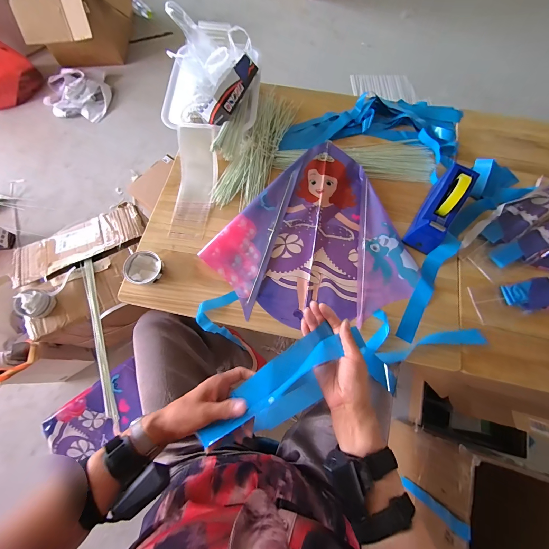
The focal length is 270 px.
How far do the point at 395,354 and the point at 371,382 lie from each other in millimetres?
81

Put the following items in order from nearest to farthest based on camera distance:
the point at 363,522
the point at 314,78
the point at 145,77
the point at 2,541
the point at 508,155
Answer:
the point at 363,522, the point at 508,155, the point at 2,541, the point at 145,77, the point at 314,78

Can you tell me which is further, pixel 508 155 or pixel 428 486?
pixel 508 155

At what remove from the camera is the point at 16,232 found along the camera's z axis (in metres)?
1.308

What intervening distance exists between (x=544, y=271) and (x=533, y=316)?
0.113m

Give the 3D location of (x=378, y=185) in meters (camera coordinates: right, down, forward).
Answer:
(0.299, -0.256, 0.764)

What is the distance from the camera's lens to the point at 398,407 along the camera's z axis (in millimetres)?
1063

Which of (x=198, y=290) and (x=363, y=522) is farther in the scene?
(x=198, y=290)

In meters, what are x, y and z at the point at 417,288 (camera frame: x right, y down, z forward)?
(0.337, 0.032, 0.624)

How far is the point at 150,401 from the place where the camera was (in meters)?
0.552

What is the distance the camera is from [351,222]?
68.2 centimetres

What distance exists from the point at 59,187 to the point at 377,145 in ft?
5.257

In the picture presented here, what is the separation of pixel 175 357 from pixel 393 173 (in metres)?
0.762

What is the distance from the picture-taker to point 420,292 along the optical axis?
62.0 cm

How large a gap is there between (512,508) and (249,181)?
46.32 inches

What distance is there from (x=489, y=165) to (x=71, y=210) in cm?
176.5

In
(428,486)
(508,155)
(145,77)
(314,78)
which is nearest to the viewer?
(428,486)

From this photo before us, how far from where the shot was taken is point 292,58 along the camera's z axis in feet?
7.105

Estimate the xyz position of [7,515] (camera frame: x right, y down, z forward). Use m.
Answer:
(-1.174, 1.057, 1.164)

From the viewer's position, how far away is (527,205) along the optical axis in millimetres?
686

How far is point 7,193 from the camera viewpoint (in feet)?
4.645

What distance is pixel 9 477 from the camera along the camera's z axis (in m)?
1.158

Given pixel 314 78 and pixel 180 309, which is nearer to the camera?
pixel 180 309
